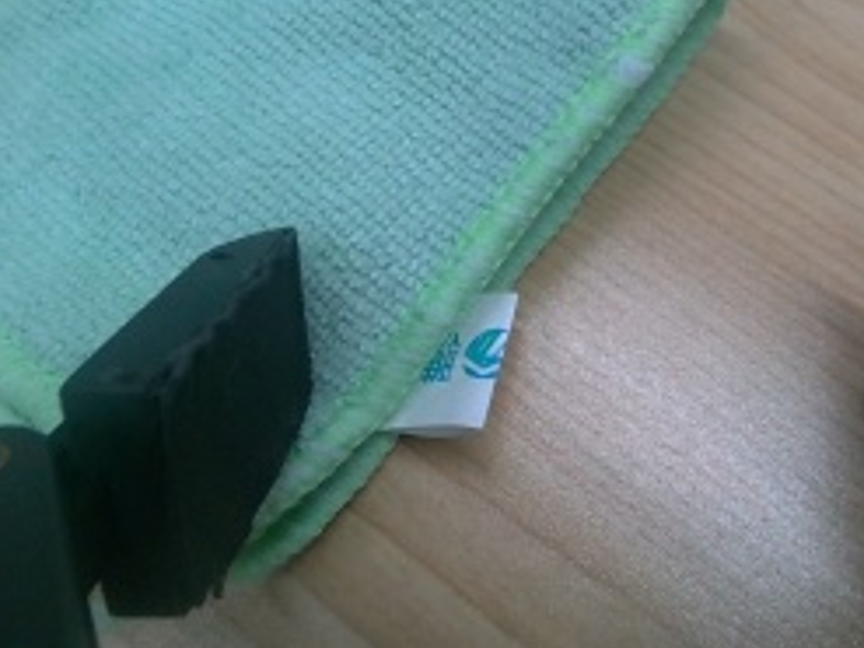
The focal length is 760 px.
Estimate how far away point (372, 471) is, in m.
0.10
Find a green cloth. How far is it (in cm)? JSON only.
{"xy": [330, 22], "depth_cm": 10.4}
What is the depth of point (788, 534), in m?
0.10
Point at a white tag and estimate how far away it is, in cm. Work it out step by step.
Location: (442, 415)
Endpoints: (429, 435), (516, 300)
Span in the image = √((516 − 429)² + (435 − 300)²) = 161 px
True span ≈ 2.2 cm
Depth = focal length × true span ÷ span in the image = 760 × 2.2 ÷ 161 = 10.4 cm
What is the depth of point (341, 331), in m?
0.09
